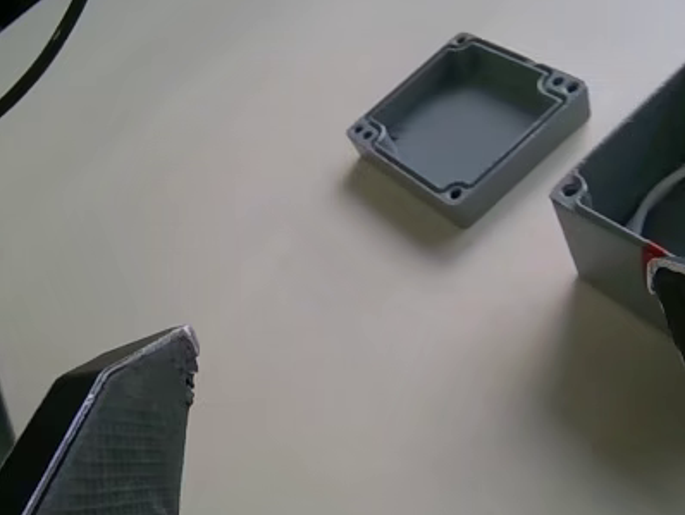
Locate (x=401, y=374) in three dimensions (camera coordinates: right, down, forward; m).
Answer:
(0.021, 0.040, 0.230)

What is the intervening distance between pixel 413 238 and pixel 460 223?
0.02m

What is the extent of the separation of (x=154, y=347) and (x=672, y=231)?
185 mm

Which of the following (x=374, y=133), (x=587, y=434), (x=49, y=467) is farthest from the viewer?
(x=374, y=133)

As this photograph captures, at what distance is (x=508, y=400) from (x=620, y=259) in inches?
2.20

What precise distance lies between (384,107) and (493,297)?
0.11m

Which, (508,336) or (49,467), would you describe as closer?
(49,467)

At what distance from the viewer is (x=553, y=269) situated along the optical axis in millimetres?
232

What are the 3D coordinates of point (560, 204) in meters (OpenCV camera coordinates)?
(0.062, -0.015, 0.190)

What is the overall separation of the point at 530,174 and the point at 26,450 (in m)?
0.23

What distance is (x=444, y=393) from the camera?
0.22 meters

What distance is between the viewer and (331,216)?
29.4 cm

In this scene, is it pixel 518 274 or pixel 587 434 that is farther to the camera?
pixel 518 274

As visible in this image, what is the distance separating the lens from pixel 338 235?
28.5cm

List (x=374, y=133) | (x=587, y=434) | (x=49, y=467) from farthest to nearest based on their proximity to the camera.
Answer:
(x=374, y=133), (x=587, y=434), (x=49, y=467)

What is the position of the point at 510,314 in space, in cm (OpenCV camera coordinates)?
(5.7, 1.9, 22.8)

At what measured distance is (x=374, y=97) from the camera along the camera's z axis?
0.33m

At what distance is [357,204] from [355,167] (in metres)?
0.02

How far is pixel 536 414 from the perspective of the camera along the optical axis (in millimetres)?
202

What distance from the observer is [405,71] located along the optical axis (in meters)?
0.33

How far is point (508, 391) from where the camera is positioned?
210 millimetres

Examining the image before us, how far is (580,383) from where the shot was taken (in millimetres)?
203
